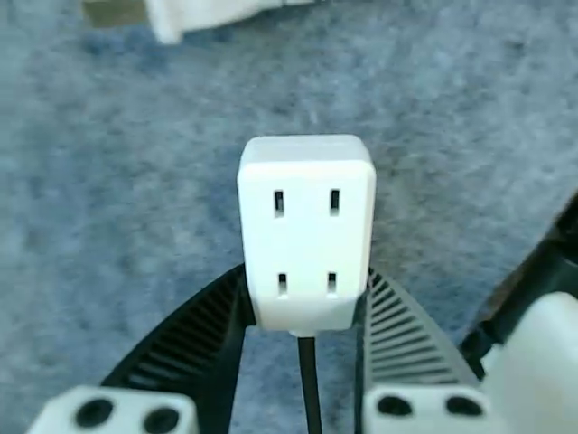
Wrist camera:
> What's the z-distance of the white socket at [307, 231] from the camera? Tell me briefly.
The depth of the white socket at [307, 231] is 107 mm.
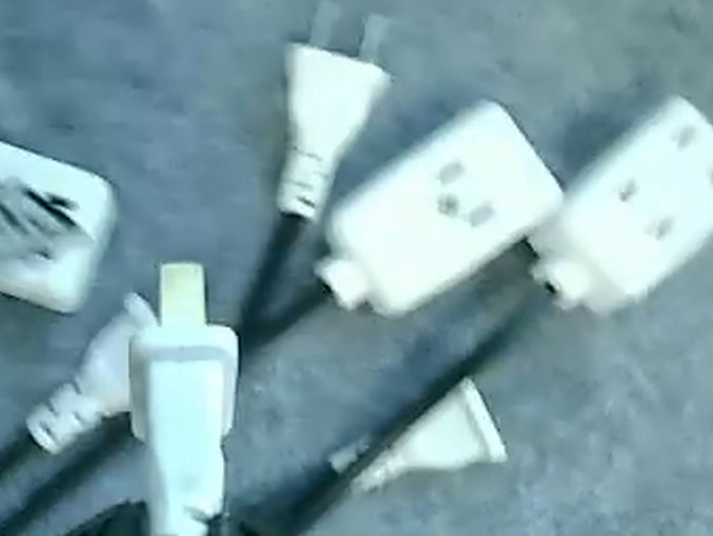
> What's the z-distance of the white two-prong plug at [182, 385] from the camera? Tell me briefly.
The depth of the white two-prong plug at [182, 385] is 132 mm.
